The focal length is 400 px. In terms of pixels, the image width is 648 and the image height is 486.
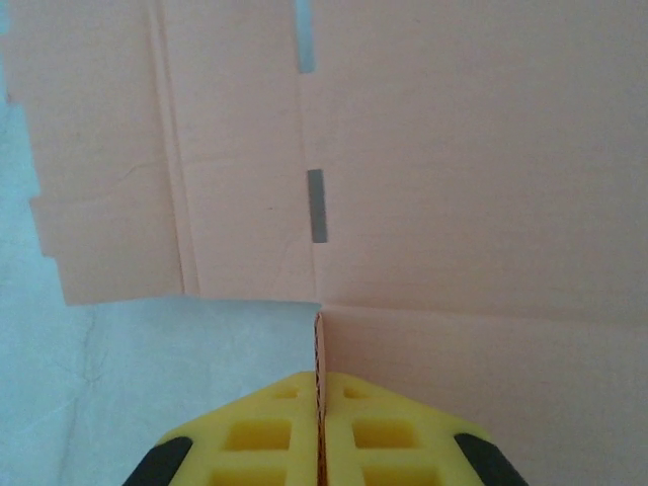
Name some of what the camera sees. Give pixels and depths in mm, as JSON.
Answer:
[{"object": "thin salmon-orange card sheet", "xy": [456, 201], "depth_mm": 103}]

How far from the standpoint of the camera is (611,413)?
0.303 feet

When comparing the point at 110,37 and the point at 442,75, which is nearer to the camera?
the point at 442,75

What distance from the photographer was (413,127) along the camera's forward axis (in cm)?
10.4

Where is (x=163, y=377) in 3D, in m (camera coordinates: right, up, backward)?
(-0.059, -0.050, -0.150)

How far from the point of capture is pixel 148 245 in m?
0.133

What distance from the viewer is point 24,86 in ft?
0.420

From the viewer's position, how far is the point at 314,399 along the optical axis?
0.250 feet

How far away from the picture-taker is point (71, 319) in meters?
0.179

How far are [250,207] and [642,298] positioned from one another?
0.343 feet

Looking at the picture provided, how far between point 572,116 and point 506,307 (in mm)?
48

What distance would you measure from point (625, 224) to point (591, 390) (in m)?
0.040

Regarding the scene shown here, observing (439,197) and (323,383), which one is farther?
(439,197)

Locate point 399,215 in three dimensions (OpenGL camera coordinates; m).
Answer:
(0.022, 0.008, -0.109)

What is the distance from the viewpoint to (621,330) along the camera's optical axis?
93 mm

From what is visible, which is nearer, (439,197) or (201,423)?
(201,423)

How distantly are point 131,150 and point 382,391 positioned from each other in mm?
107

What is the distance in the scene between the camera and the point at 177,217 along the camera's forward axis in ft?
0.423
